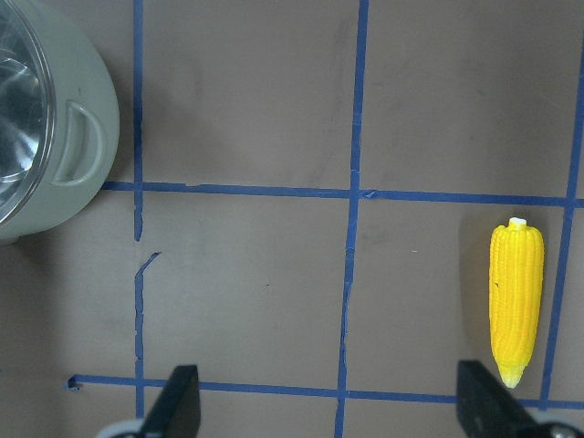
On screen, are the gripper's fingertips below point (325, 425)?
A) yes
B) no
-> B
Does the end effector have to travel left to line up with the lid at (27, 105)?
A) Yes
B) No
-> A
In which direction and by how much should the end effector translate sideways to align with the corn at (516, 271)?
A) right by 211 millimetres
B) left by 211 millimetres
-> A
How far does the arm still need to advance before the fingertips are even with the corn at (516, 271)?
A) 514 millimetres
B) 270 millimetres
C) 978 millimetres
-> B
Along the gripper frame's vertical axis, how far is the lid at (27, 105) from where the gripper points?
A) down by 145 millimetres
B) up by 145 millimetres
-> B
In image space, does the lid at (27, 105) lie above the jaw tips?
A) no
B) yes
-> B
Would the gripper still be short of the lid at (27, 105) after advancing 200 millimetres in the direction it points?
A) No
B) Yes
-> B
